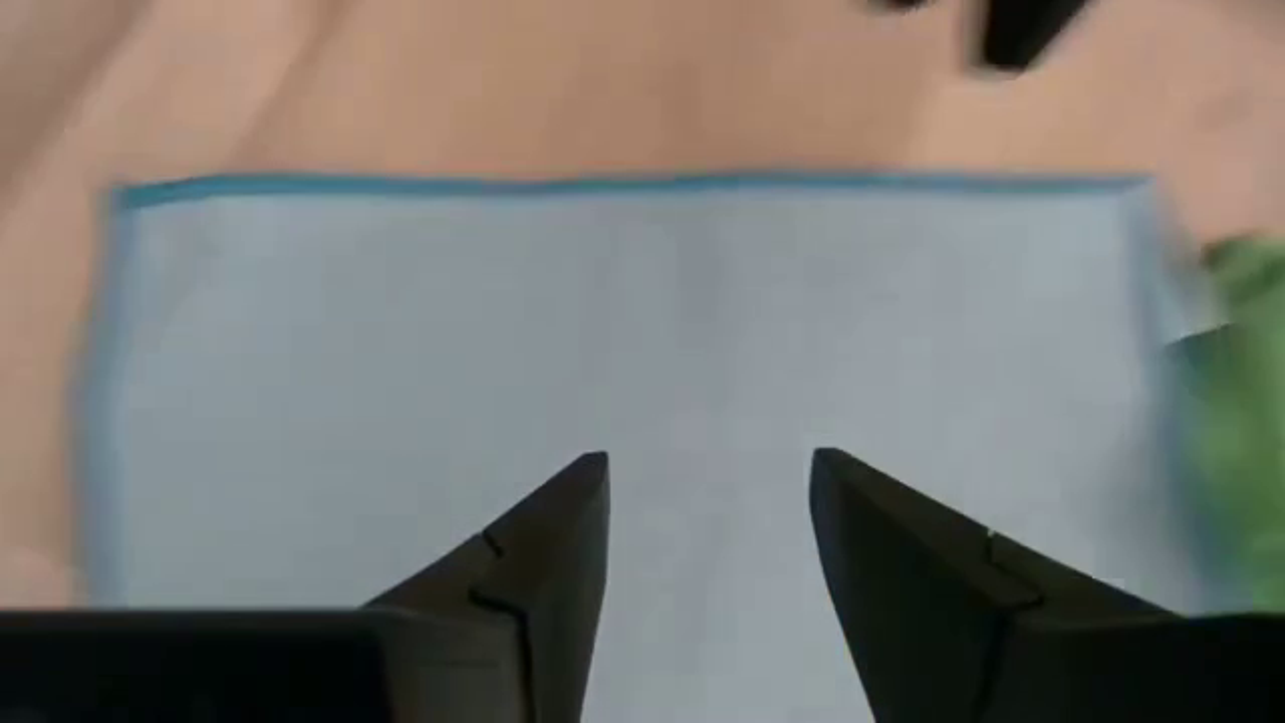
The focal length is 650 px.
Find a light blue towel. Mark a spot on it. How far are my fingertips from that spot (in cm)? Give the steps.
Where the fingertips would meet: at (708, 474), depth ≈ 10.9 cm
Light blue towel: at (382, 342), depth ≈ 19.7 cm
Forward = object depth - fingertip depth = 19.7 - 10.9 = 8.8 cm
Right of the fingertips ≈ -9.0 cm
Down from the fingertips ≈ -2.5 cm
Straight-line distance = √(forward² + right² + down²) = √(8.8² + (-9.0)² + (-2.5)²) = 12.8 cm
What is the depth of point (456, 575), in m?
0.06
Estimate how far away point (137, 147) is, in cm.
19.3
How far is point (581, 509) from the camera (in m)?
0.08
